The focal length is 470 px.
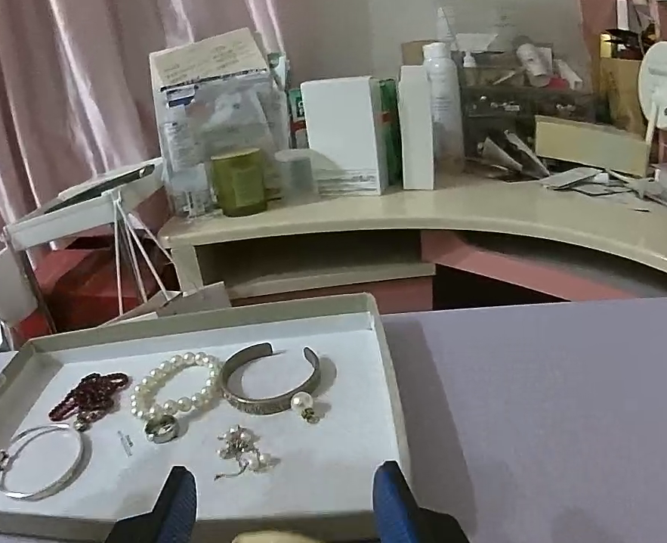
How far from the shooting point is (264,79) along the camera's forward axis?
0.704m

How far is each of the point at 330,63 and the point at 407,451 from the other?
91.5cm

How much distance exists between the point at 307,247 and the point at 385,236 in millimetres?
128

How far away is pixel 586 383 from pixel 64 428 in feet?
1.134

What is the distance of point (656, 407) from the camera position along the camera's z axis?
22.8cm

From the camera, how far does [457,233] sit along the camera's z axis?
0.651 meters

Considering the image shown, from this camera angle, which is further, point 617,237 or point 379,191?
point 379,191

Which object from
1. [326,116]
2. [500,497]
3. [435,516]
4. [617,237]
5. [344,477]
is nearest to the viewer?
[435,516]

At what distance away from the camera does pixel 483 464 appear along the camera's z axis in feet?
0.697

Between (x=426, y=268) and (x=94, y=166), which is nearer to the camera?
(x=426, y=268)

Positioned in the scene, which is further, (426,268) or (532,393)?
(426,268)

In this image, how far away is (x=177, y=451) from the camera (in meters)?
0.241

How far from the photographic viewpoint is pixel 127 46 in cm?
86.7

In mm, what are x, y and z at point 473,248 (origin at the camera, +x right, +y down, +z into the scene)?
(194, -37, 632)

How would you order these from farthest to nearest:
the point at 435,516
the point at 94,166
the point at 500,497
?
the point at 94,166 > the point at 500,497 > the point at 435,516

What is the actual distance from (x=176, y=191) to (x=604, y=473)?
0.663m

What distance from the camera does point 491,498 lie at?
0.631 ft

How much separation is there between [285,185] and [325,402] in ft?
1.661

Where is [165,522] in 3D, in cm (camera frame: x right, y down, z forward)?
(-3.4, 5.0, 8.0)

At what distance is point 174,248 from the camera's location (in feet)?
2.106

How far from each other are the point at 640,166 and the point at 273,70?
2.196ft

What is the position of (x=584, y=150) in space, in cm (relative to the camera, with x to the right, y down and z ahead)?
(45.0, -23.5, 73.7)

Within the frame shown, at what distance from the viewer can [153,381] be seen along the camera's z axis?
30.3 centimetres
